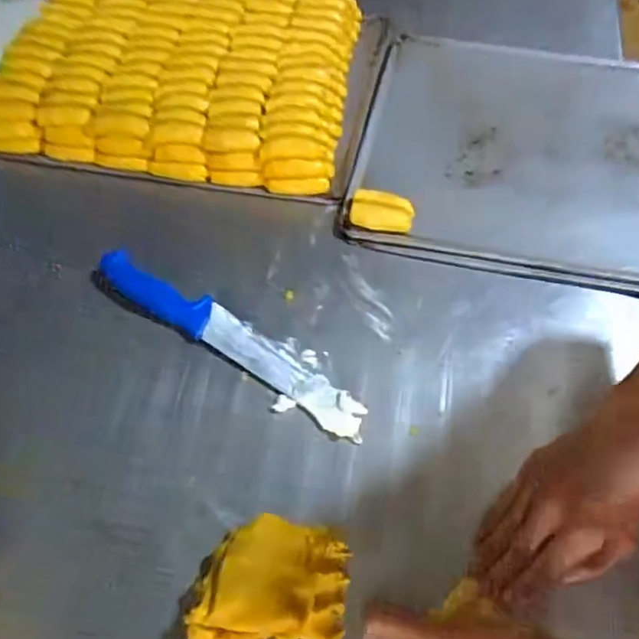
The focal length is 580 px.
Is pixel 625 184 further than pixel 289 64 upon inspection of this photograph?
No

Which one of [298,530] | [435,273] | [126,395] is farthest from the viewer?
[435,273]

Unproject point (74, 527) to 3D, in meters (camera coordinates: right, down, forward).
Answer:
(-0.203, 0.174, 0.494)

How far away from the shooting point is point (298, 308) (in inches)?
23.31

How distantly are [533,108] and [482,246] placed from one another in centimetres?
21.9

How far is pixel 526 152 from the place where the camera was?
0.672 metres

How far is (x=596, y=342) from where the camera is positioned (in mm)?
554

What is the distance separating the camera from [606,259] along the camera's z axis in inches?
22.91

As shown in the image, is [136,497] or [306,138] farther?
[306,138]

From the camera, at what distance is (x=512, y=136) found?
26.81 inches

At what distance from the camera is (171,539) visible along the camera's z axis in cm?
50.3

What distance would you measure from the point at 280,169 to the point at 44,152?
0.278 metres

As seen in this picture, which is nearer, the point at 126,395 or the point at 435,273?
the point at 126,395

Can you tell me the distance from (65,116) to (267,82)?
0.755 ft

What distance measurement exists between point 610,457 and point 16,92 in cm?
73.9

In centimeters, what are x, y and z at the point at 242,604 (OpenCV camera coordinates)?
(-5.6, 20.9, 42.3)

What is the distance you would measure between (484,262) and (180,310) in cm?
31.4

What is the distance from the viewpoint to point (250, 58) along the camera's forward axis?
2.318 ft

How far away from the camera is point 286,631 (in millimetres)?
423

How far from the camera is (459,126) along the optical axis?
0.691 metres

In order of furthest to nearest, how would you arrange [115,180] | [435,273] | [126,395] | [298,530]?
[115,180] > [435,273] > [126,395] > [298,530]

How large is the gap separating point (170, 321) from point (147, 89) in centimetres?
29.5

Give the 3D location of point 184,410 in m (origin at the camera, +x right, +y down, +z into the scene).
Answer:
(-0.122, 0.083, 0.538)
